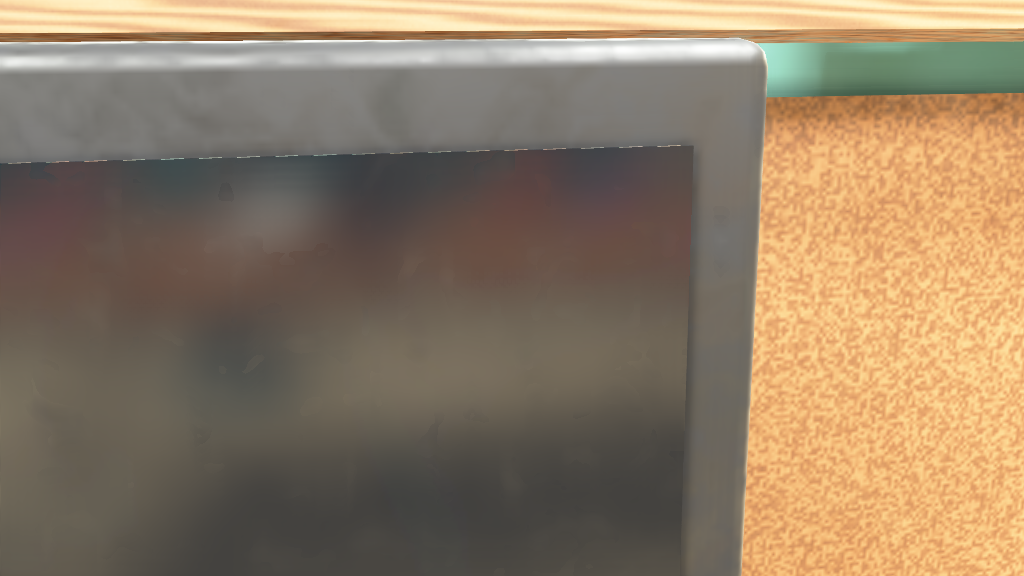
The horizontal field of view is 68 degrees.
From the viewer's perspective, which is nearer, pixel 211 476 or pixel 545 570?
pixel 211 476

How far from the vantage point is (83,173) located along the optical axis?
0.447m

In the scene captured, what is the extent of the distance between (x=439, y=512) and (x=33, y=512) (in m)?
0.261

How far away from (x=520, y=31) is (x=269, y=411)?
502mm

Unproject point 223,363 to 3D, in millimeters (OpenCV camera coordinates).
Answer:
(-184, 48, 483)

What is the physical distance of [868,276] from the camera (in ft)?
3.526

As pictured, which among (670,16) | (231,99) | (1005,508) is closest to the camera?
(231,99)

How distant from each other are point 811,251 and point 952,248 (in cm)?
21.7

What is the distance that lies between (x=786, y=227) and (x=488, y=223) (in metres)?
0.680

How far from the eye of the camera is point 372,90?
467mm

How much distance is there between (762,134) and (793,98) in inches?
21.54

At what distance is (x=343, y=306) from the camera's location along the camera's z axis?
486mm

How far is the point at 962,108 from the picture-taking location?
1040 millimetres

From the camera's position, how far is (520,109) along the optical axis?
482mm

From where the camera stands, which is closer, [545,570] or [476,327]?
[476,327]

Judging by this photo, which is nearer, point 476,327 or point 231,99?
point 231,99

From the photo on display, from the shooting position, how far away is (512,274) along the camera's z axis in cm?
49.8

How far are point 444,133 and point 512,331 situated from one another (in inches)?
5.39

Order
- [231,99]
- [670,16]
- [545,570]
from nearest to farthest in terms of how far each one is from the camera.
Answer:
[231,99]
[545,570]
[670,16]

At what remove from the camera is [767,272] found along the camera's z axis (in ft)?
3.449

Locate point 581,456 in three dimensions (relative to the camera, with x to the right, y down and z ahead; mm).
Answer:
(49, 119, 533)

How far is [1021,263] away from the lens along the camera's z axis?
3.627 ft

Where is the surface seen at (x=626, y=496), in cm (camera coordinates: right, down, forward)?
(8.3, 15.0, 54.5)
